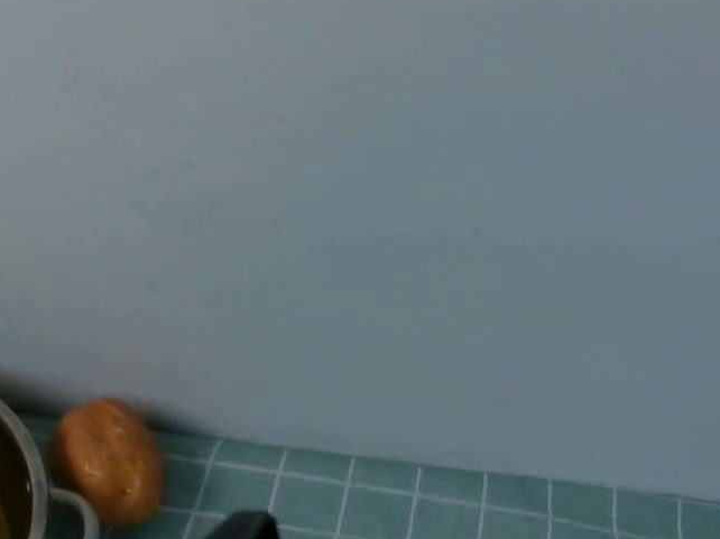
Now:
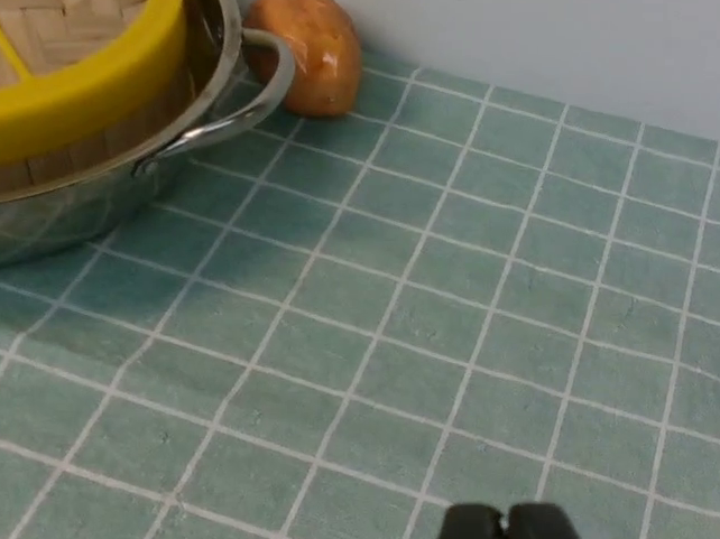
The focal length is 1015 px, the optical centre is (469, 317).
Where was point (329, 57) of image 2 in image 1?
[131, 487]
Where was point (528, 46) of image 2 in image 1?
[310, 418]
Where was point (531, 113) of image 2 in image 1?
[320, 473]
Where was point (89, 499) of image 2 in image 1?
out of view
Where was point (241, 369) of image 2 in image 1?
out of view
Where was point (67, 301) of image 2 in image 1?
out of view
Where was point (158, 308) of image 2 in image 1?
out of view
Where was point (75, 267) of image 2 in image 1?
out of view
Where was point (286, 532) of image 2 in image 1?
out of view
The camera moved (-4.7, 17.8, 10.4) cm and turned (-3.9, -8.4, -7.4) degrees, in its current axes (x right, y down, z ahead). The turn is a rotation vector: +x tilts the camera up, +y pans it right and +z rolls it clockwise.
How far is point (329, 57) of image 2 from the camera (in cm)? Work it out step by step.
In image 1: (131, 487)
Lens distortion: small
With the camera's turn undone = (131, 487) rotated by (3.9, 8.4, 7.4) degrees = (278, 378)
Disparity in y = 378 - 57 = 321 px
Pixels from centre = 378 - 317 = 61 px
Depth = (focal length * move down - pixels from centre * move ahead) / disparity = (1015 * 17.8 - 61 * 10.4) / 321 = (18067 - 634.4) / 321 = 17432.6 / 321 = 54.3 cm
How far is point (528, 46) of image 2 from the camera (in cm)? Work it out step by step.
In image 1: (310, 418)
Lens distortion: small
With the camera's turn undone = (310, 418) rotated by (3.9, 8.4, 7.4) degrees = (453, 336)
Disparity in y = 336 - 46 = 290 px
Pixels from centre = 336 - 317 = 19 px
Depth = (focal length * move down - pixels from centre * move ahead) / disparity = (1015 * 17.8 - 19 * 10.4) / 290 = (18067 - 197.6) / 290 = 17869.4 / 290 = 61.6 cm
